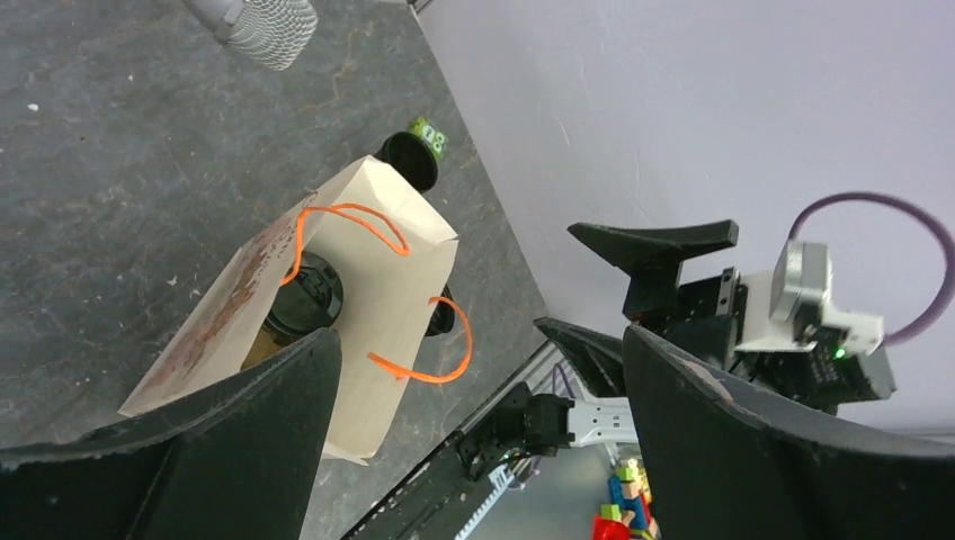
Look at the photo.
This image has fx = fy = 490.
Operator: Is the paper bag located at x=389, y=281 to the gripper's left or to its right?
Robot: Left
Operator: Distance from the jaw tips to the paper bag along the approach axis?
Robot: 22.2 centimetres
